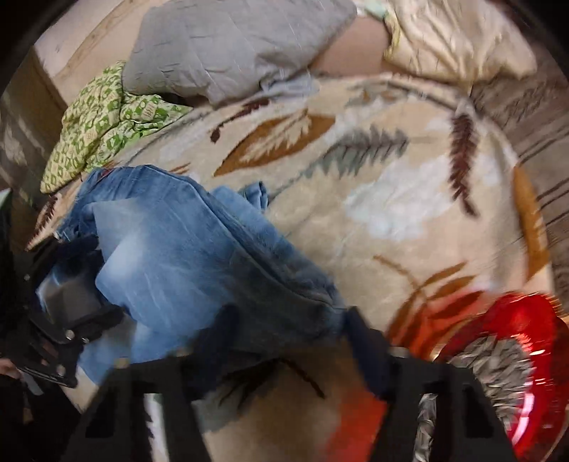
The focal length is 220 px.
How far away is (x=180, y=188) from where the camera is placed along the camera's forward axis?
6.34 inches

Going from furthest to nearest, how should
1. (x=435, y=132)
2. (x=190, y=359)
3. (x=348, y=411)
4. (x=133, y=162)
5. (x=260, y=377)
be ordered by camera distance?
(x=133, y=162) > (x=435, y=132) > (x=260, y=377) > (x=348, y=411) > (x=190, y=359)

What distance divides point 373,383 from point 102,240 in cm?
25.6

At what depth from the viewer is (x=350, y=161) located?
0.678ft

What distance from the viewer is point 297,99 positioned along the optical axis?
29.2cm

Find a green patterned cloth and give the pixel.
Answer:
[103, 120]

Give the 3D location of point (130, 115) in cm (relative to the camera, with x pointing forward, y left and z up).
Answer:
(37.1, 40.7, 35.1)

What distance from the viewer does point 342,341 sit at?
0.135m

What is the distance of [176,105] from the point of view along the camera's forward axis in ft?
1.213

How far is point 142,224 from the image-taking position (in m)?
0.152

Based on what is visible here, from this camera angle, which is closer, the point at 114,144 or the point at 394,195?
the point at 394,195

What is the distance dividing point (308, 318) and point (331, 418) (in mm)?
79

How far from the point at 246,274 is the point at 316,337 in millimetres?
49

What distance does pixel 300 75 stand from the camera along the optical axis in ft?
1.096

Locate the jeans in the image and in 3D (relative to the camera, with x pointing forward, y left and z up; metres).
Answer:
(185,256), at (0.133, 0.067, -0.003)

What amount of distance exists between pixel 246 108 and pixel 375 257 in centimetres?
32.0

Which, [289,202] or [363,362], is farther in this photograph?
[289,202]

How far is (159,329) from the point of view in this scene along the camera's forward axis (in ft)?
0.425

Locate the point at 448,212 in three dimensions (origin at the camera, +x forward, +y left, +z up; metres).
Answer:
(0.159, -0.147, 0.036)
